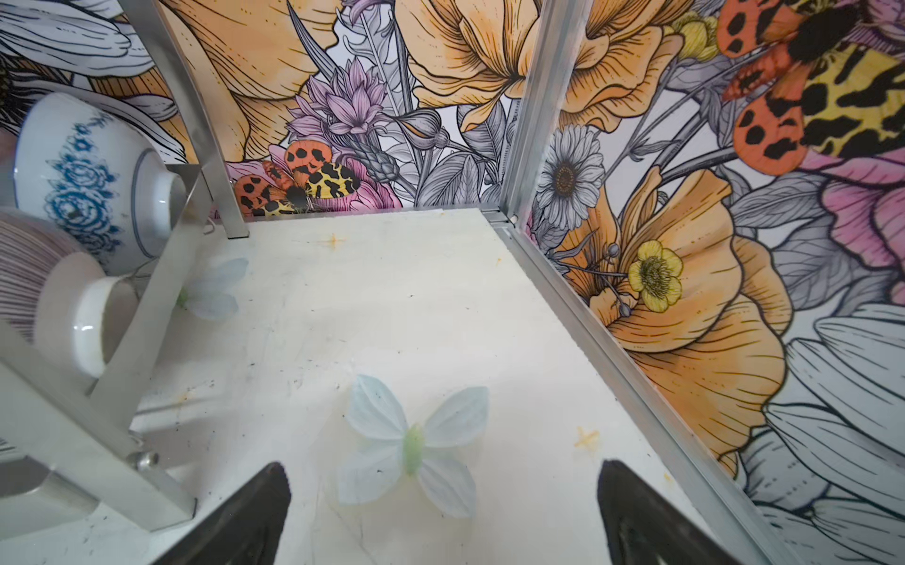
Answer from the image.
- vertical offset of the blue-white bowl located at (83,180) from the tool axis in the gripper frame? A rough figure will do.
- Up by 63 mm.
- Check whether the rack leg located at (196,146) lies right of the TCP.
- No.
- Find the left/right offset of the blue-white bowl located at (83,180) relative to the tips of the gripper. A rough figure will do.
- Left by 211 mm.
